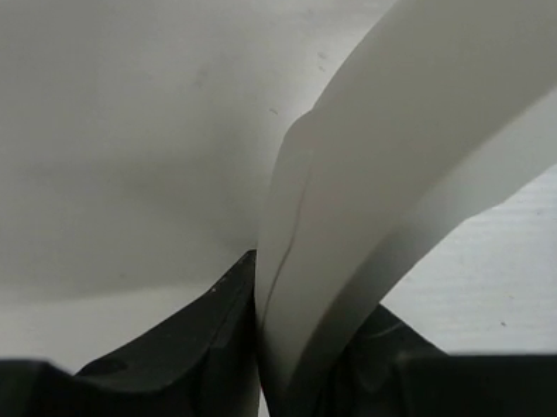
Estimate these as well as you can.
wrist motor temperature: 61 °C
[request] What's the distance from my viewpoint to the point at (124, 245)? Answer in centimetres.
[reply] 15.2 centimetres
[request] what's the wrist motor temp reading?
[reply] The wrist motor temperature is 61 °C.
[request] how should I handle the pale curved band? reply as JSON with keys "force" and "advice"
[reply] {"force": "light", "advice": "Hold it gently and move slowly so it doesn't crease, bend or slip."}
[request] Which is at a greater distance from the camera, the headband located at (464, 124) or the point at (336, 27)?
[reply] the point at (336, 27)
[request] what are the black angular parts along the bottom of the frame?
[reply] gripper fingers
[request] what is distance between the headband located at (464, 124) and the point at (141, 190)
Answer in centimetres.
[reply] 9.4 centimetres
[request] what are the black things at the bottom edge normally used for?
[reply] They are used to grasp and hold objects.
